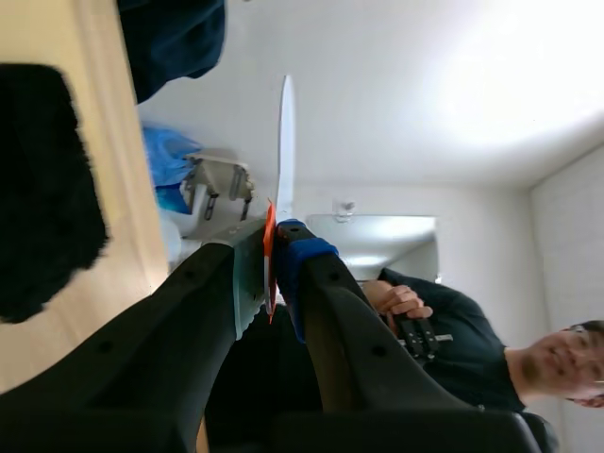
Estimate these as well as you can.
Tell me how far into the scene point (x=484, y=270) sits, measured from the camera. I need it in m. Tell me briefly.
=> 2.37 m, roughly.
How far back from the lens is point (x=438, y=222) in m? Tell me briefly.
=> Close to 2.45 m.
Point (x=186, y=21) nearer to the lens than point (x=434, y=19)? (yes/no)
=> Yes.
